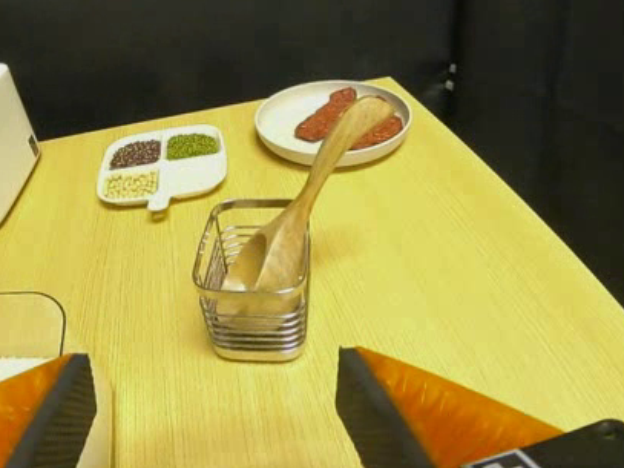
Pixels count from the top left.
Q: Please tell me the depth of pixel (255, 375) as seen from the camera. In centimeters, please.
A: approx. 34.5 centimeters
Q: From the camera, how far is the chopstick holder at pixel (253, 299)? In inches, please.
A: approx. 12.3 inches
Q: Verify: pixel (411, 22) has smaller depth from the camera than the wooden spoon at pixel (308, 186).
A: no
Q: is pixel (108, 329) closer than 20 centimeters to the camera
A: no
